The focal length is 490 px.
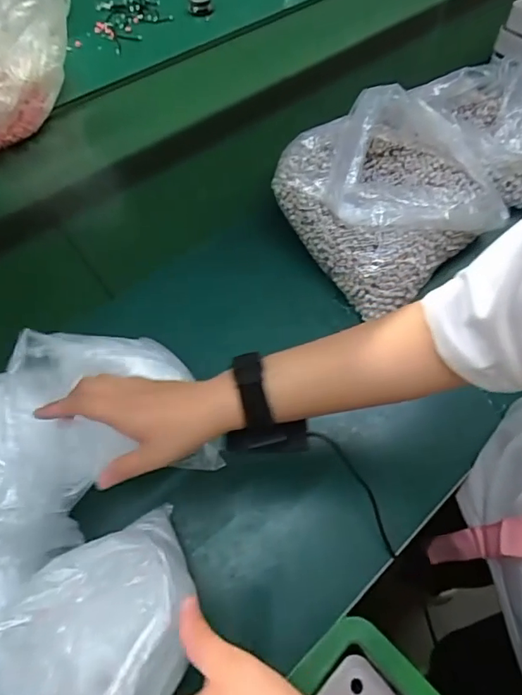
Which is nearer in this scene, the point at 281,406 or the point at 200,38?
the point at 281,406

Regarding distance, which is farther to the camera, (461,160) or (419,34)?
(419,34)

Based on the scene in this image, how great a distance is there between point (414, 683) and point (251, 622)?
152mm

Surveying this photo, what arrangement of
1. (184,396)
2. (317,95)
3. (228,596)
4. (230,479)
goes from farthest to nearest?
(317,95)
(230,479)
(228,596)
(184,396)

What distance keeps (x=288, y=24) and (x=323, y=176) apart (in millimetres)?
605

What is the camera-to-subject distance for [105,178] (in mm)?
733

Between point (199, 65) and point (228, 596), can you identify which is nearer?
point (228, 596)

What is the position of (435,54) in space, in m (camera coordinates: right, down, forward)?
(0.368, -0.619, 0.942)

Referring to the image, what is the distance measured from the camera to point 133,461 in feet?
1.281

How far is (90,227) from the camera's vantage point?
2.509 feet

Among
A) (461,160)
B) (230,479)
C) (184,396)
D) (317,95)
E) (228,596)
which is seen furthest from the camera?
(317,95)

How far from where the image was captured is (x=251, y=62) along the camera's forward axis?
3.171 ft

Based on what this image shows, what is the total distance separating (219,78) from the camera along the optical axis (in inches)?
37.41

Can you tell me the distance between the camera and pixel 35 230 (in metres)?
0.722

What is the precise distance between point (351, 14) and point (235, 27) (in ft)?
1.017

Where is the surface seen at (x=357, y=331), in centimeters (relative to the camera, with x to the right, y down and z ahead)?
(8.1, -1.6, 39.9)

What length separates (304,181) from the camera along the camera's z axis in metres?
0.590

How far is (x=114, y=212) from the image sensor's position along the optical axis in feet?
2.537

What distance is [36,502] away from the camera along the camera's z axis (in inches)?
16.12

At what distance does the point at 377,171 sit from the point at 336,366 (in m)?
0.418

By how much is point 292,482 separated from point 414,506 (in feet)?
0.533

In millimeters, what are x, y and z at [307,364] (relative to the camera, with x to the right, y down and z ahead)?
(39, 11, 392)

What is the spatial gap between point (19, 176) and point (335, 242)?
1.761 feet
